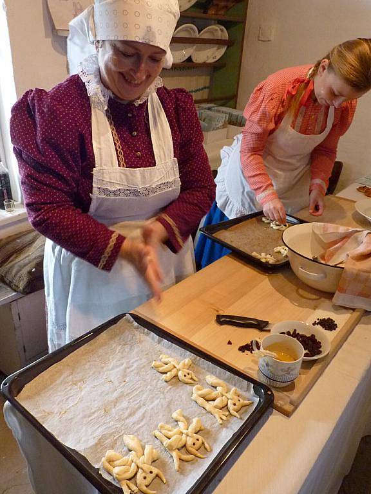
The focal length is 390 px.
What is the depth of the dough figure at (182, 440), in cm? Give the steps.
Edges: (174, 411), (204, 458)
Physical size ~ 9.6 cm
Size in pixels = sqrt((204 - 174)**2 + (458 - 411)**2) = 56 px
Depth = focal length * physical size / size in pixels = 390 * 9.6 / 56 = 66.9 cm
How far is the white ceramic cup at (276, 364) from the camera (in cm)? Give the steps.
Edges: (279, 333), (279, 387)
Physical size ~ 10.7 cm
Size in pixels = 387 - 333 = 54 px
Depth = focal length * physical size / size in pixels = 390 * 10.7 / 54 = 77.3 cm
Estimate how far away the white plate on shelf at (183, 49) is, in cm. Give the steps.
Edges: (188, 23), (177, 63)
Physical size ~ 27.4 cm
Size in pixels = sqrt((188 - 177)**2 + (63 - 23)**2) = 41 px
Depth = focal length * physical size / size in pixels = 390 * 27.4 / 41 = 260.6 cm
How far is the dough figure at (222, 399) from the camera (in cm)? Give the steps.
Edges: (197, 384), (237, 418)
Physical size ~ 10.1 cm
Size in pixels = sqrt((237 - 197)**2 + (418 - 384)**2) = 52 px
Depth = focal length * physical size / size in pixels = 390 * 10.1 / 52 = 75.8 cm
